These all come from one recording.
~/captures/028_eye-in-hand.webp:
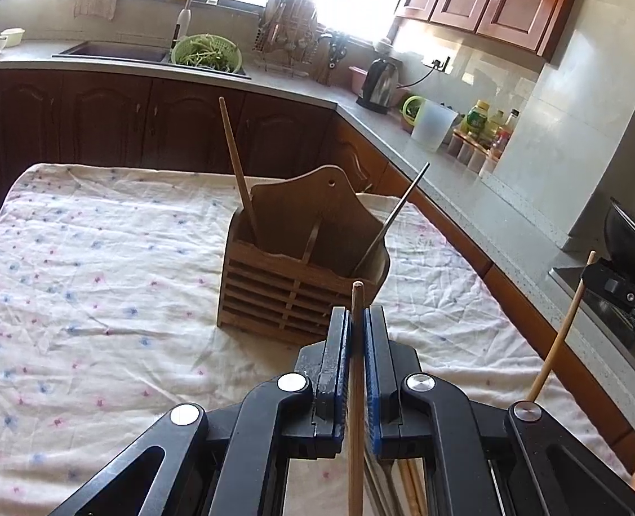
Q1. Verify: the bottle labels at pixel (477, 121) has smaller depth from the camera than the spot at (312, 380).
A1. no

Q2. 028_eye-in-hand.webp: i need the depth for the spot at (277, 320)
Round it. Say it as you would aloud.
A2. fourteen inches

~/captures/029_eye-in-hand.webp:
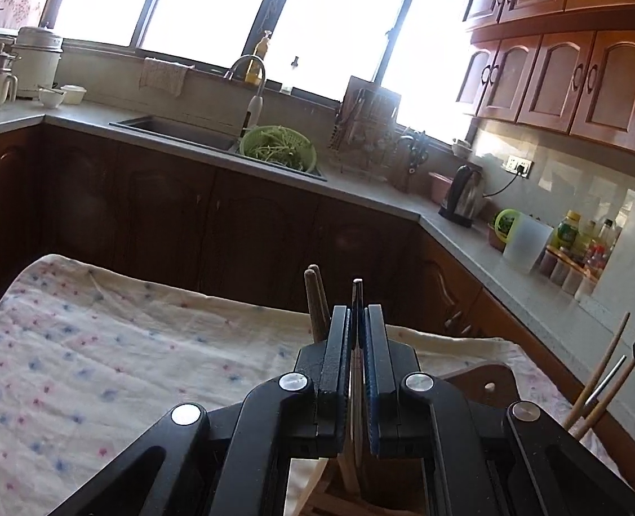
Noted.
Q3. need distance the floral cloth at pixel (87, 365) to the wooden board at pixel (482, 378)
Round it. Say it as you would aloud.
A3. fourteen inches

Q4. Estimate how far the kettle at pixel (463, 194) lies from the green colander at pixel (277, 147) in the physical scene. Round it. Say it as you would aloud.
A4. thirty inches

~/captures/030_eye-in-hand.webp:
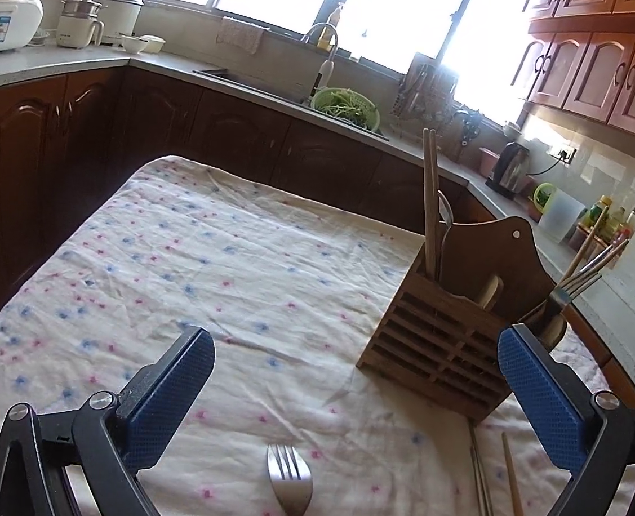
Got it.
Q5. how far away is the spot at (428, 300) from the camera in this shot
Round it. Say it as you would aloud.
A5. eleven inches

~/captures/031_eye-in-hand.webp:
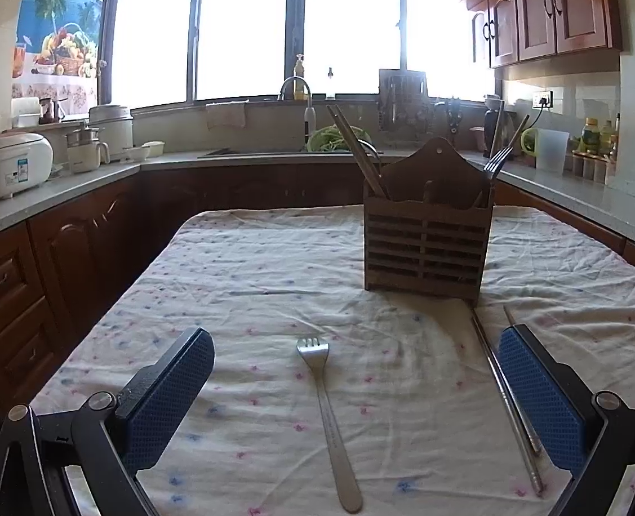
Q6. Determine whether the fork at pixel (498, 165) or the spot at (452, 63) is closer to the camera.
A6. the fork at pixel (498, 165)

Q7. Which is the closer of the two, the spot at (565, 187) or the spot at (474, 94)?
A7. the spot at (565, 187)

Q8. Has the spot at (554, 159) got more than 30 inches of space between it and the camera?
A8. yes

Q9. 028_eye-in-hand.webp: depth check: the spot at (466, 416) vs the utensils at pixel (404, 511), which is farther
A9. the utensils at pixel (404, 511)

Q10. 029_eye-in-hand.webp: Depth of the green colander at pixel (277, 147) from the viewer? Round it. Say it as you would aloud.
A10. fifty-two inches

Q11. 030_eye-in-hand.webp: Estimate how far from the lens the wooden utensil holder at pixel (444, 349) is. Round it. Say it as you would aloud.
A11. eleven inches

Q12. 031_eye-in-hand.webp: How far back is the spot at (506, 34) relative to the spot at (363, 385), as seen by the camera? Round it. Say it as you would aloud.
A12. thirty-eight inches

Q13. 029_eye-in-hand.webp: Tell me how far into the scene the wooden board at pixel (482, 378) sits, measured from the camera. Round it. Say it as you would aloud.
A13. seven inches

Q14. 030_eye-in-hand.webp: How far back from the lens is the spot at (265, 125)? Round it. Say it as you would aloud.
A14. forty-six inches

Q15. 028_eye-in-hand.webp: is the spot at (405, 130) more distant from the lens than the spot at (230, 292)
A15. yes

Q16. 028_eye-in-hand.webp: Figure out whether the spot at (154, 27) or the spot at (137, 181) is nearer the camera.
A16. the spot at (137, 181)

